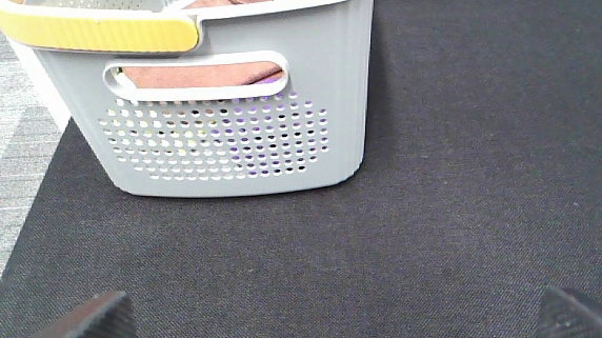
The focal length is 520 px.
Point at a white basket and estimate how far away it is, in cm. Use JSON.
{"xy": [284, 135], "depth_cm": 38.3}
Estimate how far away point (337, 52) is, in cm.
33.0
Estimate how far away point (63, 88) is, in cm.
33.9
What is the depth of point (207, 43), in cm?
31.0
